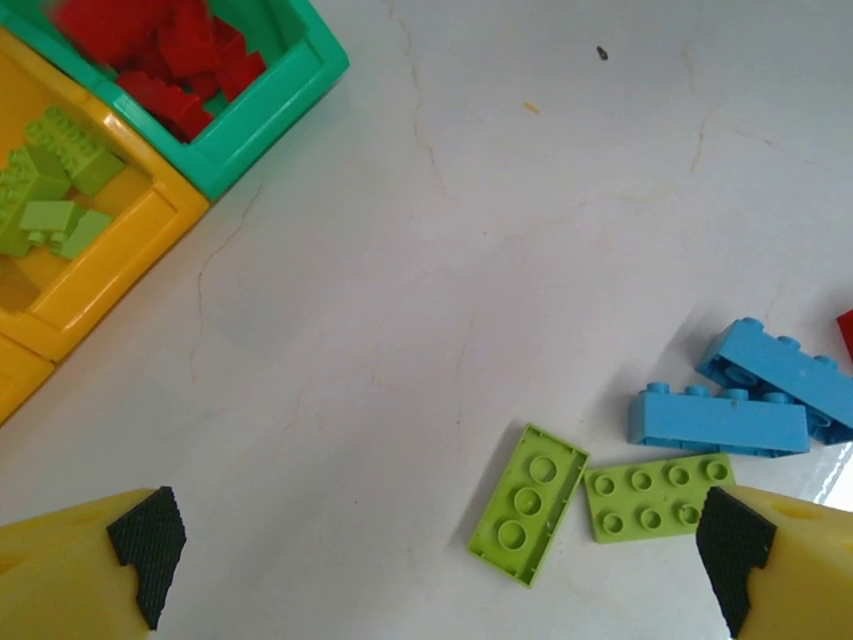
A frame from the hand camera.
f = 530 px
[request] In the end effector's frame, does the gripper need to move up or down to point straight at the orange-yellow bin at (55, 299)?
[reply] Down.
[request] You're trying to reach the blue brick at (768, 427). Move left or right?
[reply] Right.
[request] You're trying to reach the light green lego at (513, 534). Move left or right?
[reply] Right.
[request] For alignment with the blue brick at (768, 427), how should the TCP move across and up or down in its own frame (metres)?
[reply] Right 0.137 metres / down 0.059 metres.
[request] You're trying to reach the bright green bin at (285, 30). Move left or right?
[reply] Left.
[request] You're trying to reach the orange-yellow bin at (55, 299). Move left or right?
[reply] Left.
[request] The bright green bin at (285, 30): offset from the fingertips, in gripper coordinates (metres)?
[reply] Left 0.091 metres / up 0.094 metres / forward 0.296 metres.
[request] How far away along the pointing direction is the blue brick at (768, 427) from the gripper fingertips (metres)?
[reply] 0.103 metres.
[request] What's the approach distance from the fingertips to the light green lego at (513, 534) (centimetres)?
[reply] 10.0 centimetres.
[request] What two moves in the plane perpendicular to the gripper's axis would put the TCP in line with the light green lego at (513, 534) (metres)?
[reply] Right 0.036 metres / down 0.115 metres.
